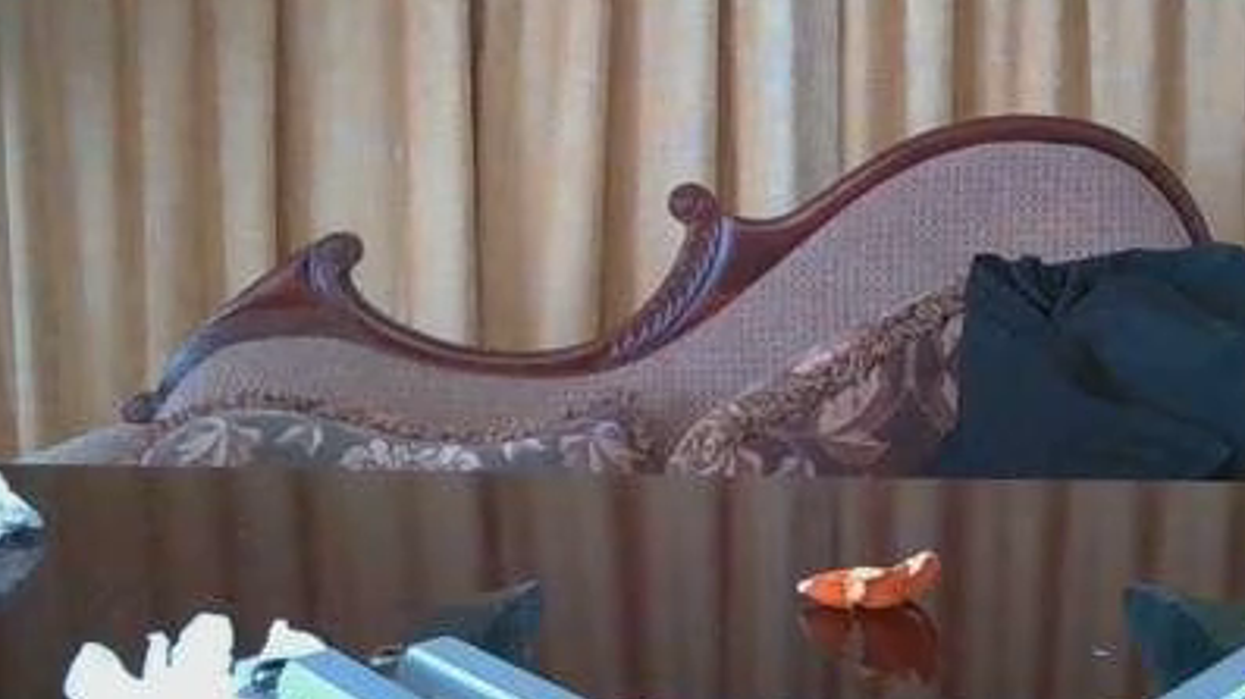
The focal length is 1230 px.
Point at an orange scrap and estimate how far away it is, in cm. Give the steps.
Location: (870, 581)
Endpoints: (806, 601), (938, 574)
Apparent size = √((938 − 806)² + (601 − 574)²) = 135 px
Actual size ≈ 5.6 cm
Distance from the camera = focal length × actual size ÷ apparent size = 1230 × 5.6 ÷ 135 = 51.0 cm
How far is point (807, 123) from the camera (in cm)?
232.6
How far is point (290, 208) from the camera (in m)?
2.399
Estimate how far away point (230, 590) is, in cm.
51.9
